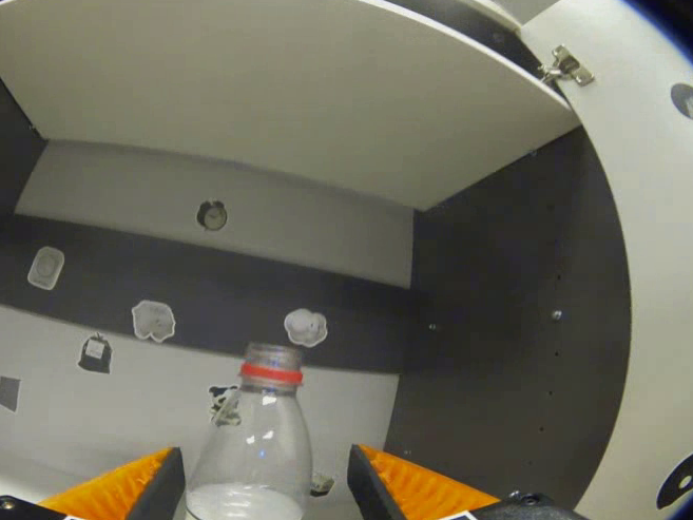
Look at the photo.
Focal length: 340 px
| camera depth of the spot at column 69, row 401 | 22.9 cm. |
| depth of the spot at column 460, row 398 | 27.5 cm. |
| sensor-to-spot at column 457, row 215 distance | 35.8 cm. |
| lens-to-spot at column 53, row 413 distance | 21.6 cm. |
| the spot at column 156, row 335 z-depth | 28.4 cm. |
